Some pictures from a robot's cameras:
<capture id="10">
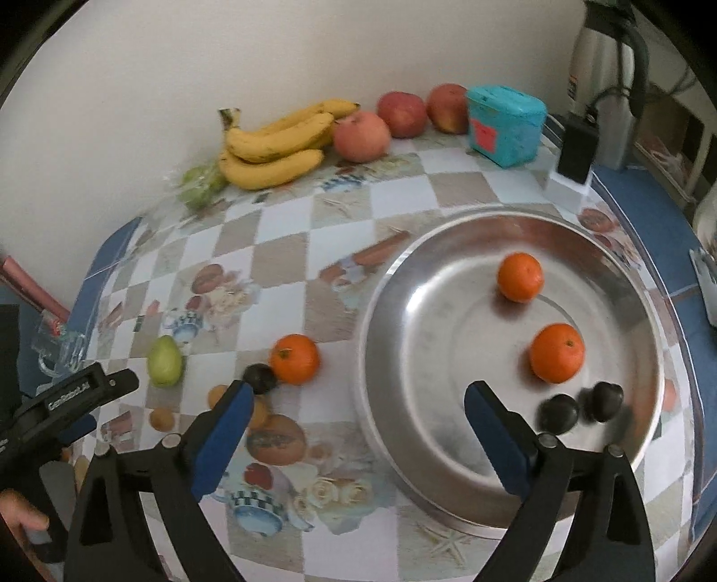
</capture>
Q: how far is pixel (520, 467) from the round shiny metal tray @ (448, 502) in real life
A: 0.081 meters
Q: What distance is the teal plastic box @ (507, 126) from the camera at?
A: 0.214 meters
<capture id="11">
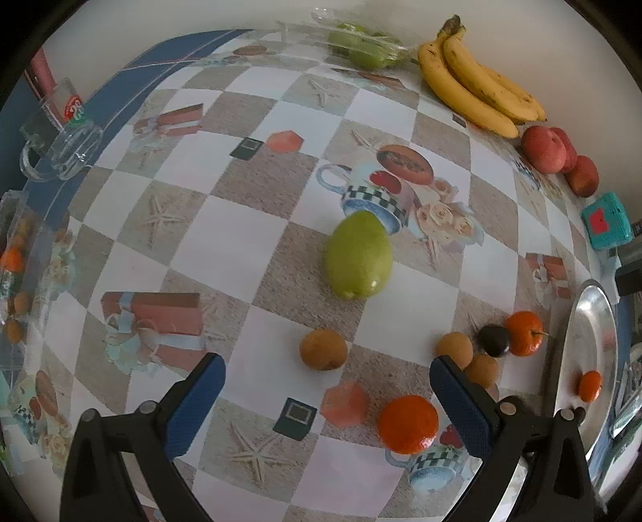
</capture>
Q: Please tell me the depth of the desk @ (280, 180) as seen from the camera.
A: 0.170 meters
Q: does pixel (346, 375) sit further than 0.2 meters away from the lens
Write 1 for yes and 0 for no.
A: 0
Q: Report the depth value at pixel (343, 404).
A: 0.137 meters
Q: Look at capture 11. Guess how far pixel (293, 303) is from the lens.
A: 0.150 meters
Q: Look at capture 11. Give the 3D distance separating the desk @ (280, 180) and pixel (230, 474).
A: 0.210 meters
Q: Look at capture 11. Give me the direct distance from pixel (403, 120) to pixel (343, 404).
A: 0.255 meters
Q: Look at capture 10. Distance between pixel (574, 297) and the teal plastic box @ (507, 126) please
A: 0.191 meters
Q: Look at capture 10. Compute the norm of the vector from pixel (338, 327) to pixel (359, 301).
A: 0.027 meters
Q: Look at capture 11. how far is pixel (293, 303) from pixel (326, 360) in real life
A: 0.042 meters
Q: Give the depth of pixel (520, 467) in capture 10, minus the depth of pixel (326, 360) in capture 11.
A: -0.066 meters
